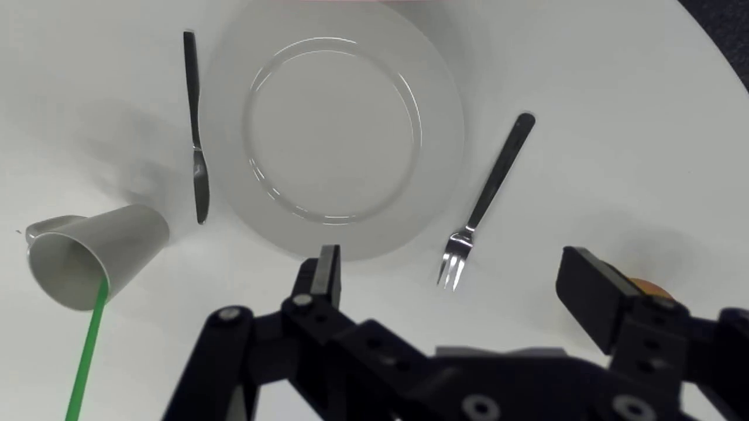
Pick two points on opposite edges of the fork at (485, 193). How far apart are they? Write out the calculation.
Actual size ≈ 18.8 cm
Edges: (444, 280), (524, 113)
Size in the image = √((524 - 444)² + (280 - 113)²) = 185 px
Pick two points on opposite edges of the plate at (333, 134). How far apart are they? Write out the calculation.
Actual size ≈ 25.4 cm
Edges: (200, 128), (463, 132)
Size in the image = √((463 - 200)² + (132 - 128)²) = 263 px
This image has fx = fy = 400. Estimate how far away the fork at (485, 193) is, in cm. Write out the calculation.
Distance from the camera = focal length · actual size / size in the image = 400 · 18.8 / 185 = 40.6 cm
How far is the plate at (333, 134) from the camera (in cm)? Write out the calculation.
Distance from the camera = focal length · actual size / size in the image = 400 · 25.4 / 263 = 38.6 cm
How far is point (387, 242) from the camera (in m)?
0.409
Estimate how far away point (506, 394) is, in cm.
7.3
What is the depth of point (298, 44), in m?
0.363
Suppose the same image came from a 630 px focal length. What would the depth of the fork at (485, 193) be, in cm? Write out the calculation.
Distance from the camera = focal length · actual size / size in the image = 630 · 18.8 / 185 = 64.0 cm
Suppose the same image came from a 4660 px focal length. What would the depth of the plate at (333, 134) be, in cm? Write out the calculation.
Distance from the camera = focal length · actual size / size in the image = 4660 · 25.4 / 263 = 450.1 cm
